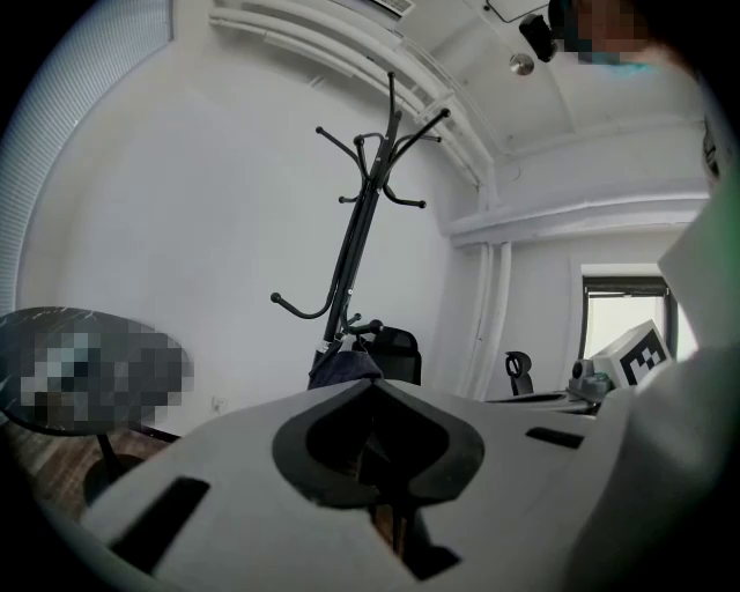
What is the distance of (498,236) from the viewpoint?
4.036 ft

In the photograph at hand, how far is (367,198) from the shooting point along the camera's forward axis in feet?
1.177

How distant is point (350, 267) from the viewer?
0.340 m

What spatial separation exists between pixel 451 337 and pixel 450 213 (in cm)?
119.3

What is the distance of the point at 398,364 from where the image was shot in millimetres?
1044

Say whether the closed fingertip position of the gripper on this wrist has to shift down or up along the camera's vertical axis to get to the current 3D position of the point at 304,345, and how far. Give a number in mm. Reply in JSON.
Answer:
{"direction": "down", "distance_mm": 220}

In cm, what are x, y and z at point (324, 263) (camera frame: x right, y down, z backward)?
(-25.4, -17.8, -94.1)

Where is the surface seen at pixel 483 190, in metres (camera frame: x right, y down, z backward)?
(1.139, -1.055, -1.417)

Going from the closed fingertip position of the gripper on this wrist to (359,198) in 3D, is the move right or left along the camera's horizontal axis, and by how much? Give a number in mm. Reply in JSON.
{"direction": "left", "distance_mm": 33}

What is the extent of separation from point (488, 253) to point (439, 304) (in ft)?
2.105

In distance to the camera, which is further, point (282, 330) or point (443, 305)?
point (443, 305)

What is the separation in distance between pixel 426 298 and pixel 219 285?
4.484ft

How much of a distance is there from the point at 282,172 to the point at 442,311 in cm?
156.3

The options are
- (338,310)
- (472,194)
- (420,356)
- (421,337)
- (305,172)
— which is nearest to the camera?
(338,310)

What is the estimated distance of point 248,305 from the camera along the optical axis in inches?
29.46

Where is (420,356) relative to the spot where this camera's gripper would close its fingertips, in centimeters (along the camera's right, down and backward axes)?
(33.0, 36.3, -100.9)

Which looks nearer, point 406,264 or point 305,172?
point 305,172

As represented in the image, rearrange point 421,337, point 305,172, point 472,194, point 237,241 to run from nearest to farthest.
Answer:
point 237,241 → point 305,172 → point 421,337 → point 472,194

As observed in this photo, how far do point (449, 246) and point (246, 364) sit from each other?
1.785 metres

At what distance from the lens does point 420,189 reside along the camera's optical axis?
51.84 inches

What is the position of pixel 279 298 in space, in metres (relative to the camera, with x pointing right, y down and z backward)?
(-0.176, 0.007, -0.317)

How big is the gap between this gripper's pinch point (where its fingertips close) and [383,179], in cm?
40.9

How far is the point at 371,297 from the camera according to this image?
1.110 meters

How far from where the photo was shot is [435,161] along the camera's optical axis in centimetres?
141.0

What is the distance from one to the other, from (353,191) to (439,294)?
108.0cm

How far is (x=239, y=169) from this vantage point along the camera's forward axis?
0.655m
